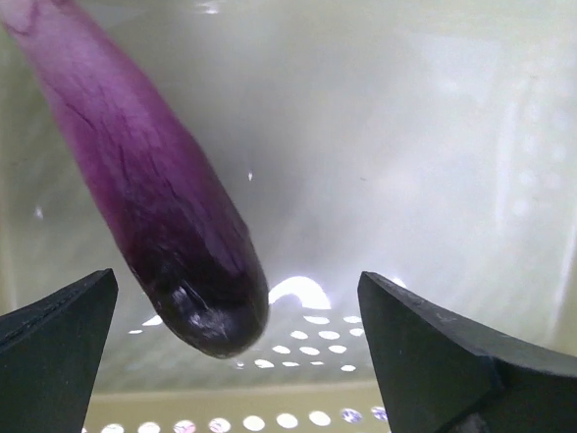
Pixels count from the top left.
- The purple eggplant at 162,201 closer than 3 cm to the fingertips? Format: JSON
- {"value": false}
